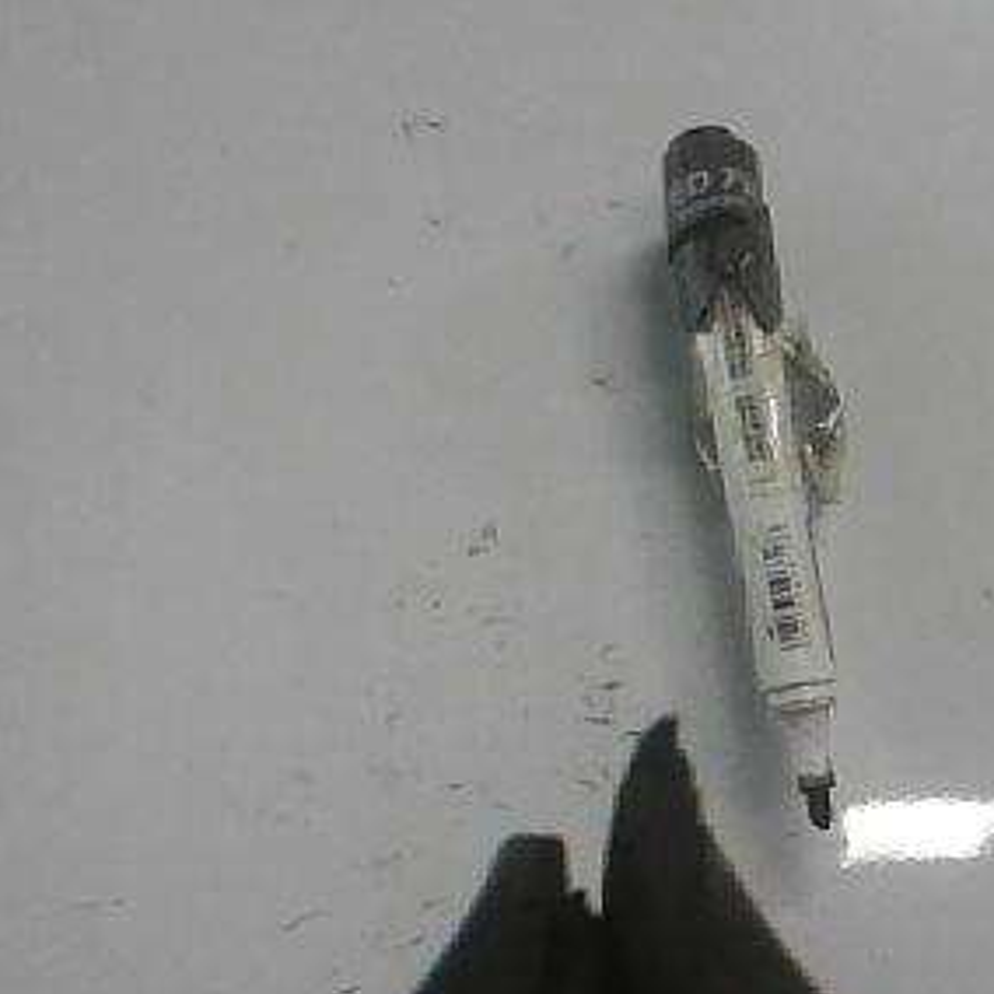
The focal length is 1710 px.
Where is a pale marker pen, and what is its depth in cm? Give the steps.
Position in the image: (719, 218)
Edge pixels: (711, 129), (825, 826)
Size in pixels = sqrt((825 - 711)^2 + (826 - 129)^2) = 706 px
Physical size ≈ 13.5 cm
Depth = focal length * physical size / size in pixels = 1710 * 13.5 / 706 = 32.7 cm
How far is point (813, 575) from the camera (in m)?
0.32
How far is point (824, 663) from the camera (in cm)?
31.5
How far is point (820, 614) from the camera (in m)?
0.32
